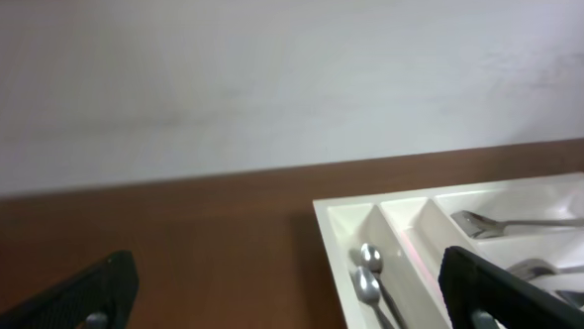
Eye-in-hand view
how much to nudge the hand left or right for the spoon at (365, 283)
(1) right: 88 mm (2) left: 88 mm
1
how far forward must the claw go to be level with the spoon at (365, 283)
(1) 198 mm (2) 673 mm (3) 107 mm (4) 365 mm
1
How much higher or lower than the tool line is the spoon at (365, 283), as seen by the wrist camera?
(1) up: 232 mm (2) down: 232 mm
2
